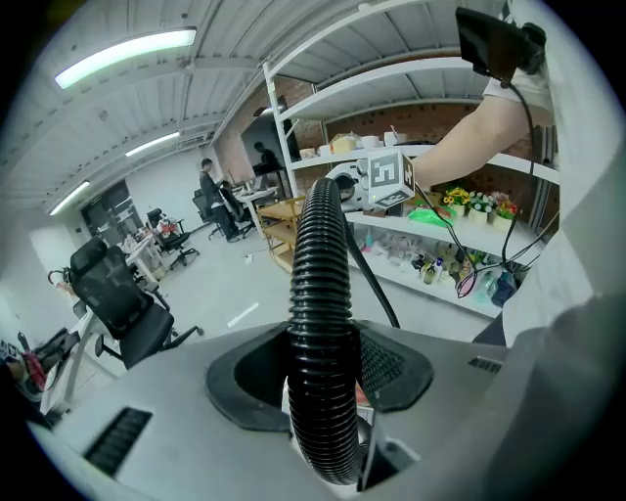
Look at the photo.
The z-distance from the camera to the spot at pixel <328, 298> is 0.1 meters.
In the depth comparison of the spot at pixel <340, 157> and the spot at pixel <250, 178>, the closer one is the spot at pixel <340, 157>.
Seen from the camera, of the spot at pixel <407, 337> and the spot at pixel <239, 174> the further one is the spot at pixel <239, 174>.
Measured in 3D, the distance from the spot at pixel <250, 178> to the spot at pixel <221, 243> is 1.5 meters.
Of the pair the spot at pixel <188, 269> and the spot at pixel <221, 243>, the one farther out is the spot at pixel <221, 243>.
The actual distance between the spot at pixel <340, 157> and the spot at pixel <407, 337> is close to 1.0 meters.
